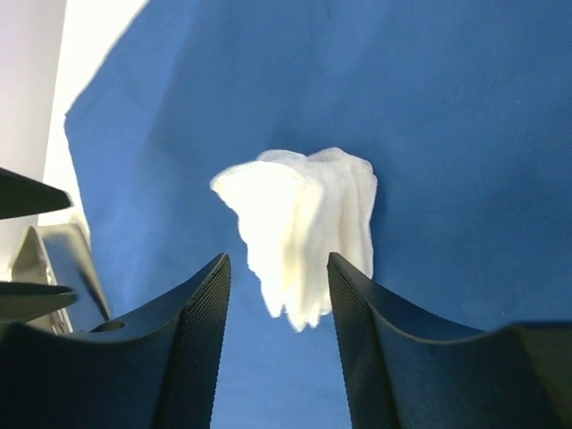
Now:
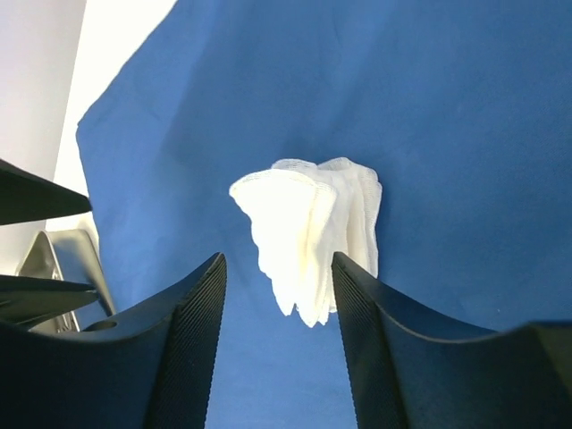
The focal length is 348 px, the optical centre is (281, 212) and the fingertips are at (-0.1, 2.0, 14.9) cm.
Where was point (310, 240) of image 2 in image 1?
[296, 238]
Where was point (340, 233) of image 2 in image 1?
[330, 230]
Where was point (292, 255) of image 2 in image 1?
[279, 255]
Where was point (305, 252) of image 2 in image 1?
[291, 250]
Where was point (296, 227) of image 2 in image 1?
[282, 225]
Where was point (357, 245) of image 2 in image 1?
[351, 242]
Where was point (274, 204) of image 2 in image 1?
[259, 199]
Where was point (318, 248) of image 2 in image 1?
[306, 246]
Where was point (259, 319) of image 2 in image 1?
[250, 319]
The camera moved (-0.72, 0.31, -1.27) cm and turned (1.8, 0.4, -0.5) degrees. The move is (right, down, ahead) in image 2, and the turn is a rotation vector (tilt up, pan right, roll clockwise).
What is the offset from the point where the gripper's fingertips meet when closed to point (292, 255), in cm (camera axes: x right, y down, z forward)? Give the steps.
Match in image 1: (279, 255)
Lens distortion: small
Without the rotation = (279, 255) rotated by (-1.8, -0.4, 0.5) degrees = (276, 266)
Shift in x = 276 - 292 = -16 px
Pixels from centre = 276 - 281 = -5 px
Depth = (focal length * move right - pixels from centre * move ahead) / shift = (348 * (-0.72) - (-5) * (-1.27)) / (-16) = (-250.56 - 6.35) / (-16) = -256.91 / (-16) = 16.1 cm
Right of the camera = (x - centre x) * depth / focal length = (292 - 281) * 16.1 / 348 = 0.5 cm
Down from the camera = (y - centre y) * depth / focal length = (255 - 212) * 16.1 / 348 = 2.0 cm
From the fingertips = (right, down, depth) - fingertips = (0.5, 2.0, 16.1) - (-0.1, 2.0, 14.9) = (0.6, 0.0, 1.2) cm
If I closed now, would that point be between the fingertips? maybe
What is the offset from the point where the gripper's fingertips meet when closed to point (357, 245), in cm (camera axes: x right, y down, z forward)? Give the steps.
Match in image 1: (351, 242)
Lens distortion: small
Without the rotation = (351, 242) rotated by (-1.8, -0.4, 0.5) degrees = (348, 254)
Shift in x = 348 - 357 = -9 px, too small to triangulate
Estimated depth ≈ 17.3 cm
Right of the camera = (x - centre x) * depth / focal length = (357 - 281) * 17.3 / 348 = 3.8 cm
Down from the camera = (y - centre y) * depth / focal length = (245 - 212) * 17.3 / 348 = 1.6 cm
From the fingertips = (right, down, depth) - fingertips = (3.8, 1.6, 17.3) - (-0.1, 2.0, 14.9) = (3.9, -0.4, 2.4) cm
If I closed now, would that point be between the fingertips? no
